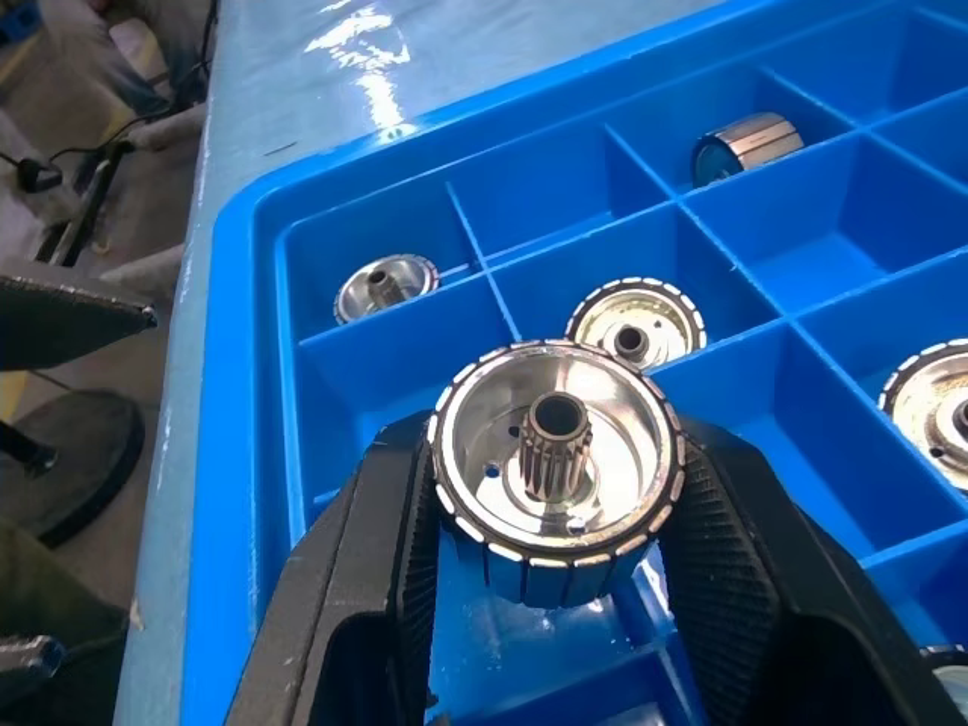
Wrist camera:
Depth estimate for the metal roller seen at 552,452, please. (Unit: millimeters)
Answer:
79
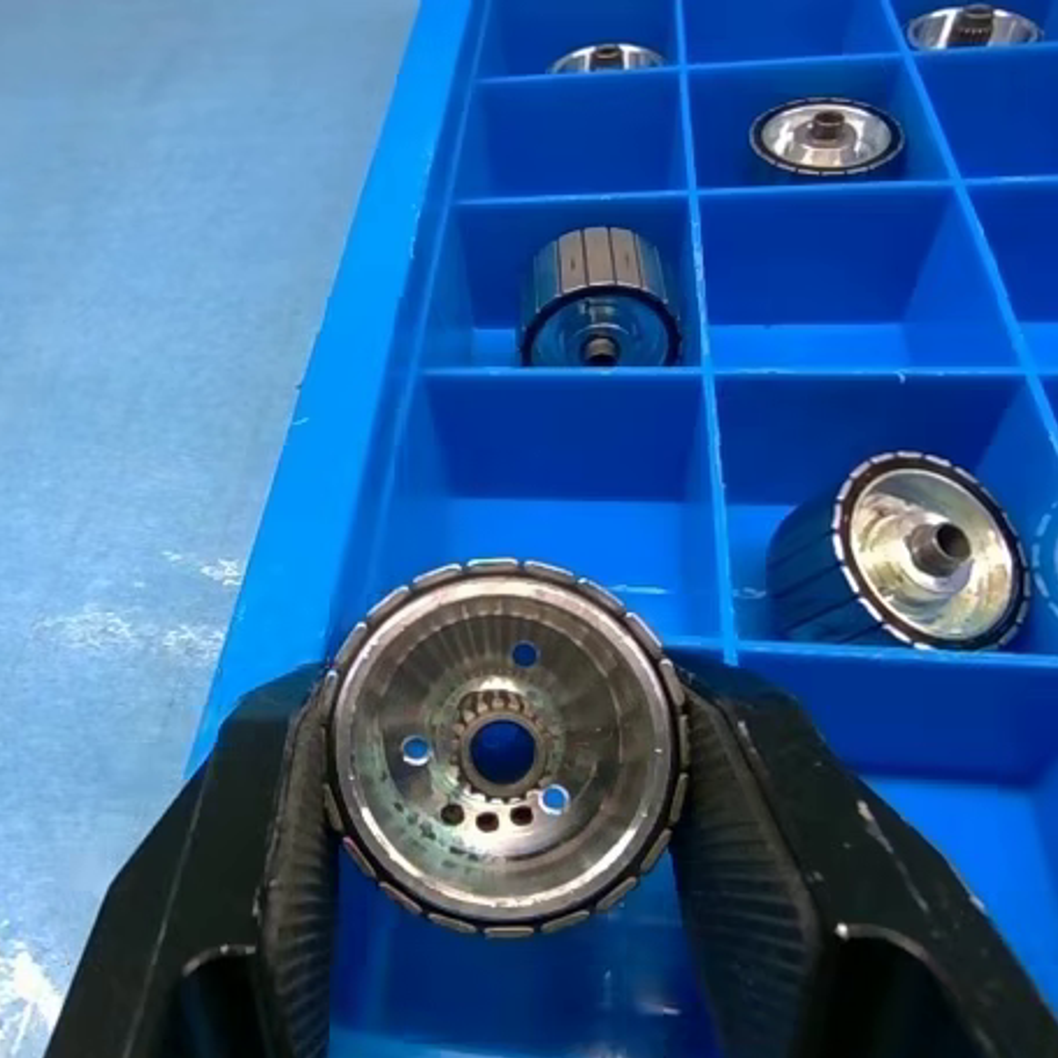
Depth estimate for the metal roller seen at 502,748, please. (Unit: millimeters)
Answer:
98
